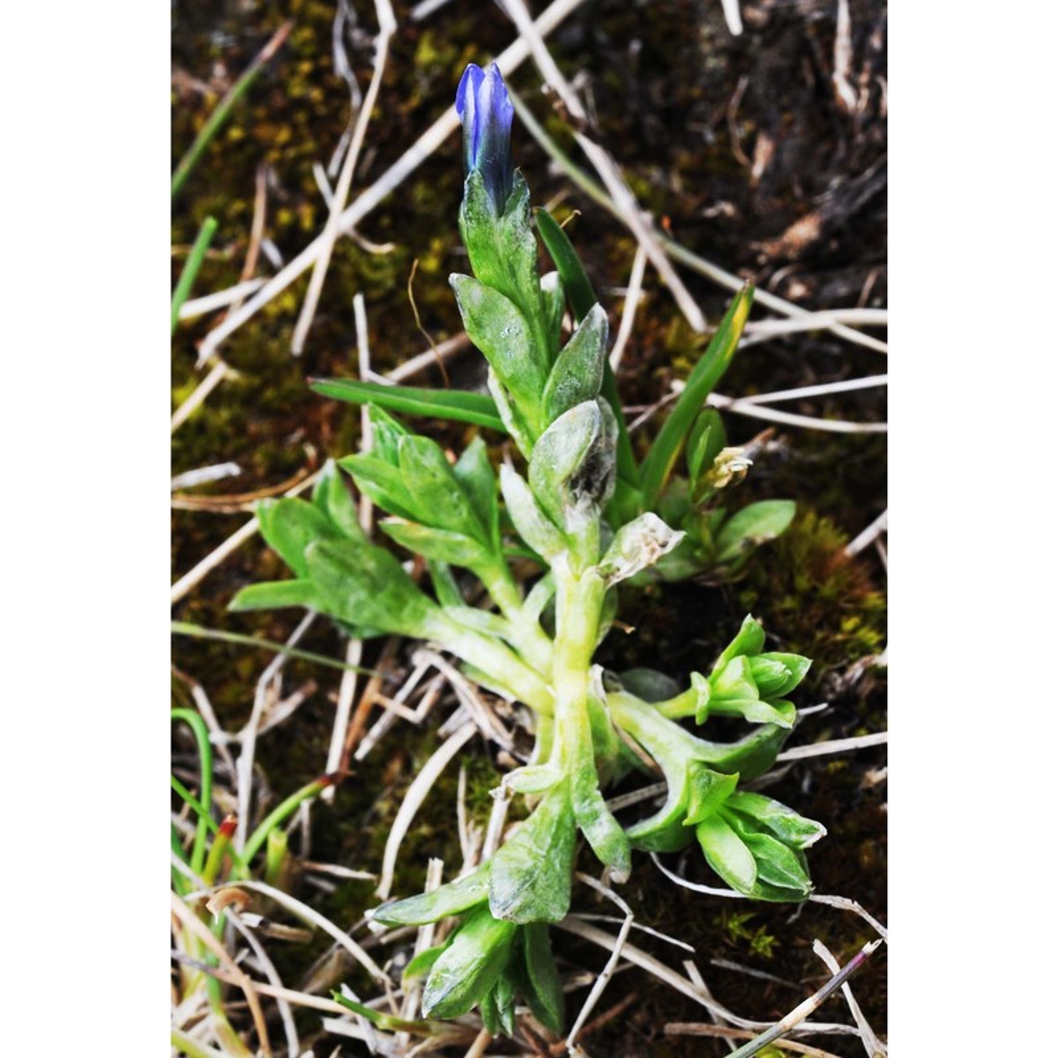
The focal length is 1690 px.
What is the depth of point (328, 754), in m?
0.109
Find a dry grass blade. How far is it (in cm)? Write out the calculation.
Pixel: (681, 980)
Edges: (557, 925), (853, 1033)
Apparent size = √((853 - 557)² + (1033 - 925)²) = 315 px
Actual size ≈ 1.8 cm
Distance = focal length · actual size / apparent size = 1690 · 1.8 / 315 = 9.7 cm
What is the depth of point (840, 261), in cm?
11.0
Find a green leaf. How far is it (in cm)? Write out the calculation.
Pixel: (581, 310)
Edges: (544, 209), (636, 511)
Apparent size = √((636 - 544)² + (511 - 209)²) = 316 px
Actual size ≈ 1.8 cm
Distance = focal length · actual size / apparent size = 1690 · 1.8 / 316 = 9.6 cm
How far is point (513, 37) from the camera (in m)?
0.115
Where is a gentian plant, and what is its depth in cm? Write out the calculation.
Pixel: (577, 595)
Edges: (471, 66), (557, 1025)
Apparent size = √((557 - 471)² + (1025 - 66)²) = 963 px
Actual size ≈ 5.4 cm
Distance = focal length · actual size / apparent size = 1690 · 5.4 / 963 = 9.5 cm
